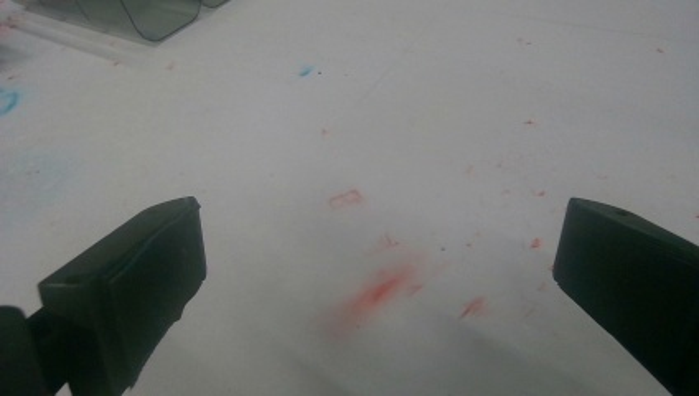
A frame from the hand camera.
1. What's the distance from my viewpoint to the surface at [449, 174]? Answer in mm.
The camera is 157 mm from the surface at [449, 174].
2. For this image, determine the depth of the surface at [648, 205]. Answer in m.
Roughly 0.139 m.
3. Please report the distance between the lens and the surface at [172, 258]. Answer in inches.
It's about 2.8 in away.
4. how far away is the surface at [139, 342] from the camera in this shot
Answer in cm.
Roughly 6.2 cm from the viewpoint.
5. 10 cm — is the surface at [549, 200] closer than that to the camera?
No.
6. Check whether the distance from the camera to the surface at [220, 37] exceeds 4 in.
Yes.
